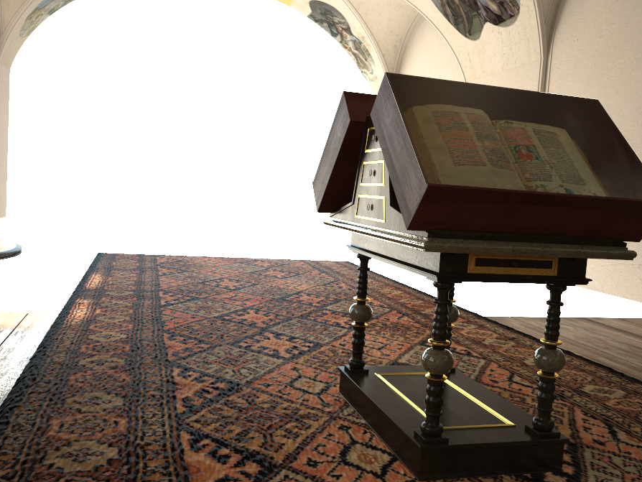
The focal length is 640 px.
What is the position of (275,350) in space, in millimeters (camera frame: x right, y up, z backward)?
(-379, -910, -5315)

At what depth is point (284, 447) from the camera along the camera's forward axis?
334 cm

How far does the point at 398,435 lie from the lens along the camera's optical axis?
329 centimetres

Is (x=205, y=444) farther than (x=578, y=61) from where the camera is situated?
No

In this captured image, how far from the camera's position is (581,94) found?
11.2m

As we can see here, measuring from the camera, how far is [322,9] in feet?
62.9

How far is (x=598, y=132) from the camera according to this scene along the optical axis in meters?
3.21

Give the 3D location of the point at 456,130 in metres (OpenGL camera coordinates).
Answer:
(0.62, 0.51, -2.91)

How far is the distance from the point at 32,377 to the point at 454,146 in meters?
3.12

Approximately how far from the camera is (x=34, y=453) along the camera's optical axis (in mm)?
3087

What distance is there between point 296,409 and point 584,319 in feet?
17.1

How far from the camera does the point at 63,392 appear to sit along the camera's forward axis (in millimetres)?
3968

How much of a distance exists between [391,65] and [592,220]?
56.6 ft

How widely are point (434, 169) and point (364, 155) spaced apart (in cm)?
102

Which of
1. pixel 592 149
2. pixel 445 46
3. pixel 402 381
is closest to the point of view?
pixel 592 149

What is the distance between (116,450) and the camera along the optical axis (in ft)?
10.4

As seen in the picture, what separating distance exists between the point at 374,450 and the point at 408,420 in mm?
241

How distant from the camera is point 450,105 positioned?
3.05 m

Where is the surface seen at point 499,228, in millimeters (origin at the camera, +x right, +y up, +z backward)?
(806, 58, -2857)

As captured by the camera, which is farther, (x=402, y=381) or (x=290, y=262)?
(x=290, y=262)

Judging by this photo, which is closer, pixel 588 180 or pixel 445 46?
pixel 588 180

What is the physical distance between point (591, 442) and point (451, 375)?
0.95m

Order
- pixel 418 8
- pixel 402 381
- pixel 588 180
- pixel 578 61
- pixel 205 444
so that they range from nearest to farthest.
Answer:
pixel 588 180, pixel 205 444, pixel 402 381, pixel 578 61, pixel 418 8
